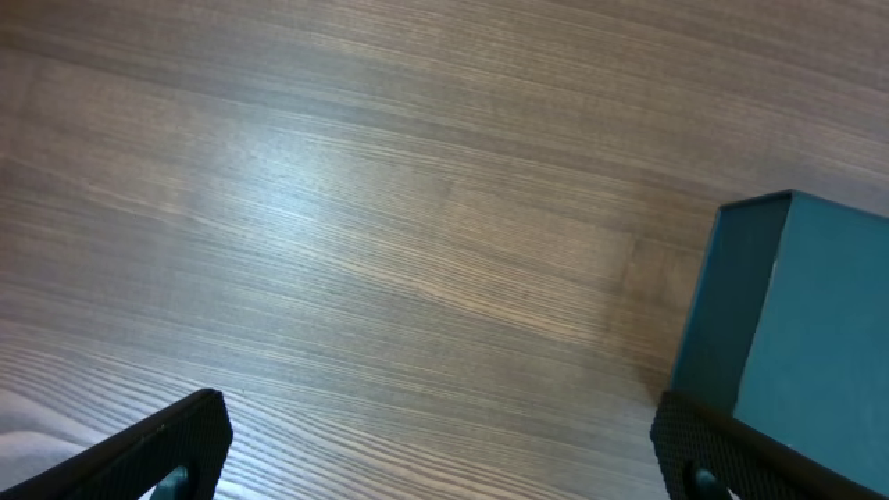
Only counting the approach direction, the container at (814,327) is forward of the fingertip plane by 17.9 centimeters.
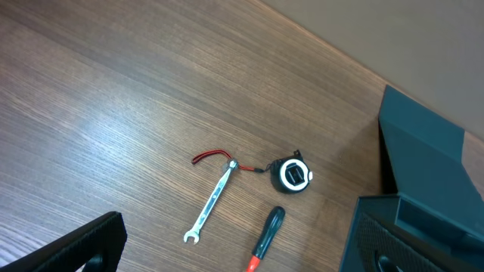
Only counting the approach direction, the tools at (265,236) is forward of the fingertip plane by 17.8 centimeters.
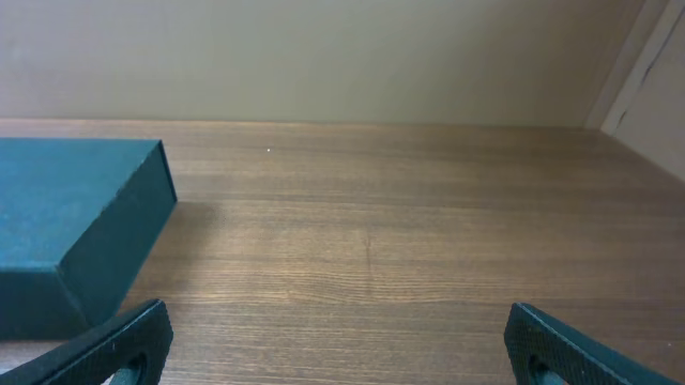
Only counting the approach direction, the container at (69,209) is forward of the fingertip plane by 16.3 centimeters.
